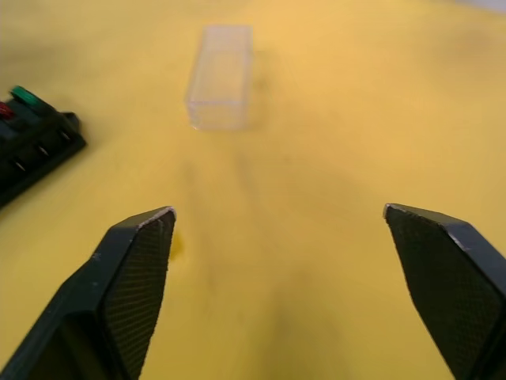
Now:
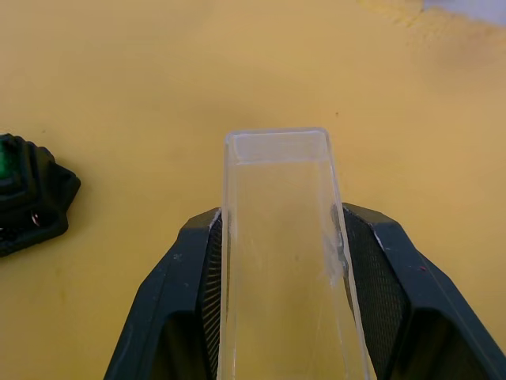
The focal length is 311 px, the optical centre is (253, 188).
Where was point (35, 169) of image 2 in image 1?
moved
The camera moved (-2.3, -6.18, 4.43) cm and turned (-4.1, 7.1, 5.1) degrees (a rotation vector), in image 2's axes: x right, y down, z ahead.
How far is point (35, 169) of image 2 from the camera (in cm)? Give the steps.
Match in image 1: it moved, so can't triangulate
Depth by eye ~ 12.6 cm
